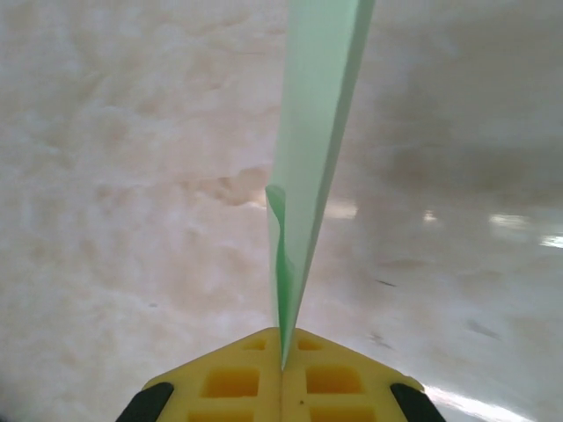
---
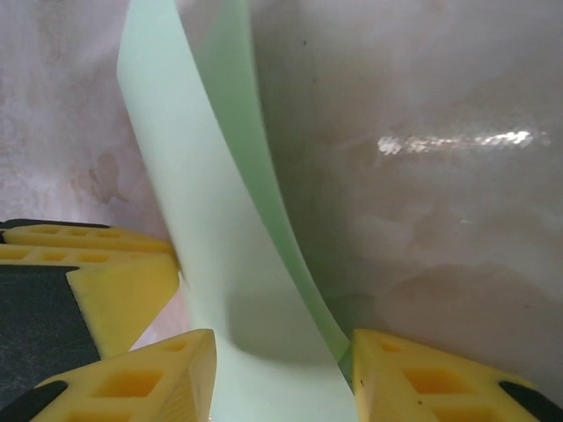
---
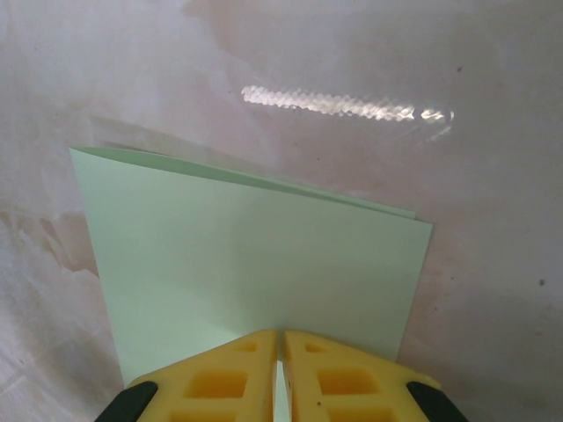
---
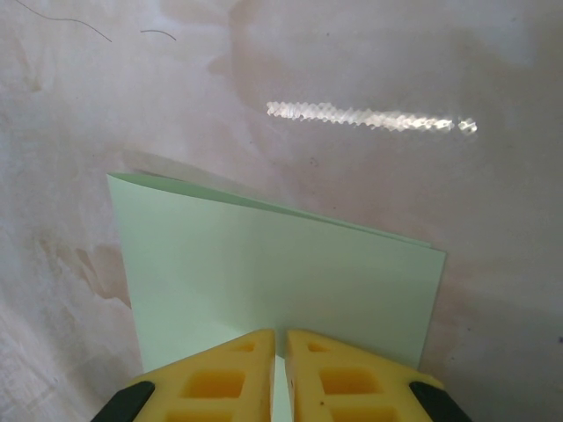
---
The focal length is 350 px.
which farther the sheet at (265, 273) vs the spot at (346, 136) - the sheet at (265, 273)
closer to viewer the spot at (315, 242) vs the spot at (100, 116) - the spot at (315, 242)
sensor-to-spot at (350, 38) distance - 63mm
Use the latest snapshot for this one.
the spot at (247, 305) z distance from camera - 97mm
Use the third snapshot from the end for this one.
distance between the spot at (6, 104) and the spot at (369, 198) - 324mm
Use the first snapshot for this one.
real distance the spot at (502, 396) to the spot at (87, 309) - 319mm
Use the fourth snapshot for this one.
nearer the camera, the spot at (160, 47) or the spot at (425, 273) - the spot at (425, 273)
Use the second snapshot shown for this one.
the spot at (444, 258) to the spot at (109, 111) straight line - 159mm
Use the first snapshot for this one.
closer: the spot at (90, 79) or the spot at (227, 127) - the spot at (227, 127)
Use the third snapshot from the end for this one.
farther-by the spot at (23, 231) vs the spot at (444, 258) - 54mm
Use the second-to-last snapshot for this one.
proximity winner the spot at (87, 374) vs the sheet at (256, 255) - the sheet at (256, 255)
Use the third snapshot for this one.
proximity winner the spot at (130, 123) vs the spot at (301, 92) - the spot at (301, 92)
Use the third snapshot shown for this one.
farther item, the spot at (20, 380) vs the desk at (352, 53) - the spot at (20, 380)
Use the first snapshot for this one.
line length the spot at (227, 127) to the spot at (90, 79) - 156mm
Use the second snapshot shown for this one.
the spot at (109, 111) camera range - 165mm
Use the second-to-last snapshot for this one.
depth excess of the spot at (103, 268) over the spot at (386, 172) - 57mm
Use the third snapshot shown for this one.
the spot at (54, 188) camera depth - 124mm
